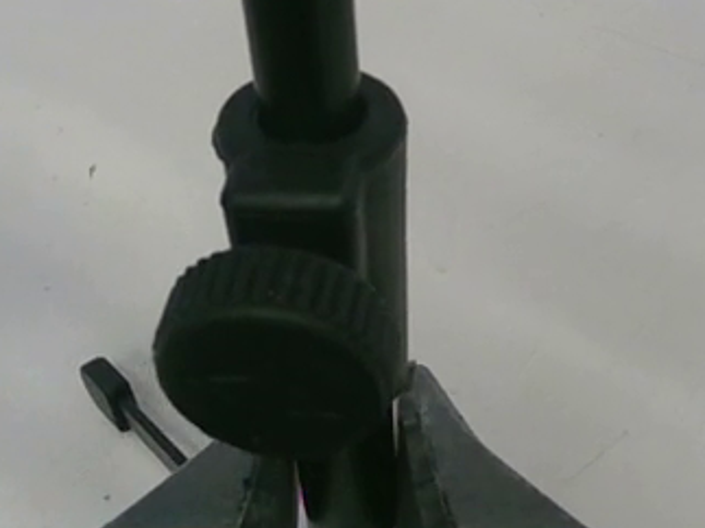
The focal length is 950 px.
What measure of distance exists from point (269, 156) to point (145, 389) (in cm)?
19.6

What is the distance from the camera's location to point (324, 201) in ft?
0.276

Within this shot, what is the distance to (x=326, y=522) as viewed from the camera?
11.5cm

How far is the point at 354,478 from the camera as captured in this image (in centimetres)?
10.9

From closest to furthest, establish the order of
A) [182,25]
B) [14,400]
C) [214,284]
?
[214,284] < [14,400] < [182,25]

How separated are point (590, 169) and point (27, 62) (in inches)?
9.18

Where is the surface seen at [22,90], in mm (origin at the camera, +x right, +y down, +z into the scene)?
(-132, -69, 377)

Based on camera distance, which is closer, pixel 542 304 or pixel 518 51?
pixel 542 304

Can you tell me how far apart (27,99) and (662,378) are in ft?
0.860

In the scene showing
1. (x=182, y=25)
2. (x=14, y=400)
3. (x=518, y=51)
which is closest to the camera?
(x=14, y=400)

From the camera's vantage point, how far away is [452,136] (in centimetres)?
33.4

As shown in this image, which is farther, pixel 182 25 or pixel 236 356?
pixel 182 25

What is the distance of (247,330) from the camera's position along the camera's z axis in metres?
0.080

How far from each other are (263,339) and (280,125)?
0.021m

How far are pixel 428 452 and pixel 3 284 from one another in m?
0.237

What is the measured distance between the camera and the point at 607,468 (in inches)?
9.50

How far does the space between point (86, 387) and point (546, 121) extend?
0.181 meters

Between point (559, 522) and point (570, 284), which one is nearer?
point (559, 522)

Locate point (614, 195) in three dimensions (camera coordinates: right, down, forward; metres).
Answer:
(0.086, -0.022, 0.308)

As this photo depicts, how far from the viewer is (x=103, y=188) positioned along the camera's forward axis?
33.3 cm

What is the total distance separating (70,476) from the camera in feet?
0.835

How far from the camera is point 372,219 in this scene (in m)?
0.088

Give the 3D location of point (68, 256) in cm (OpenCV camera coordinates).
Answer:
(-9.3, -0.2, 31.1)
